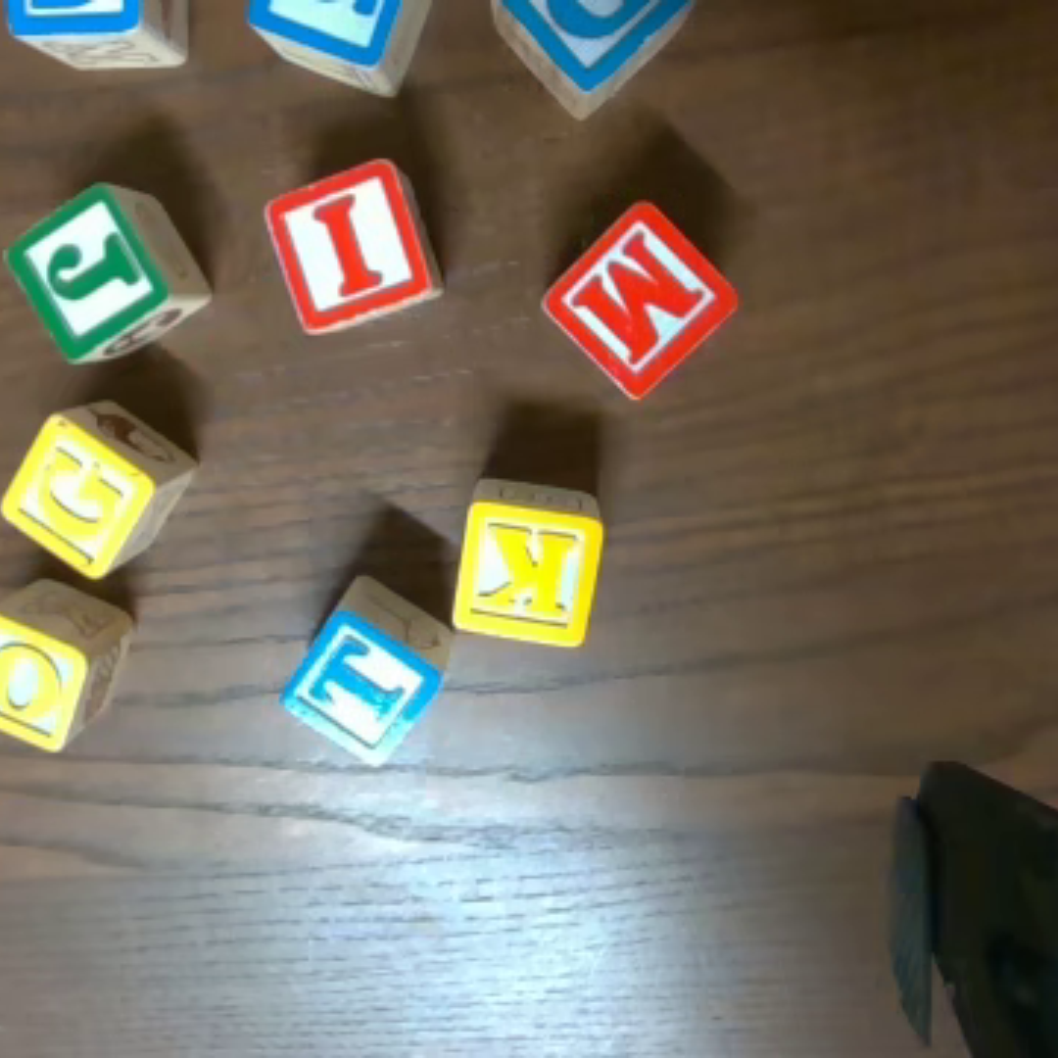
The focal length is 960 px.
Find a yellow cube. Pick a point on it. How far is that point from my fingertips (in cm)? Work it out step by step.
Where the fingertips would meet: at (391, 874), depth ≈ 9.5 cm
Yellow cube: at (536, 530), depth ≈ 21.1 cm
Ahead = object depth - fingertip depth = 21.1 - 9.5 = 11.6 cm
Right of the fingertips ≈ 3.2 cm
Down from the fingertips ≈ -3.3 cm
Total distance = √(ahead² + right² + down²) = √(11.6² + 3.2² + (-3.3)²) = 12.5 cm
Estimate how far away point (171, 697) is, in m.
0.267
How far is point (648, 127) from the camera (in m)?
0.218
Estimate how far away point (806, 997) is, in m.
0.260
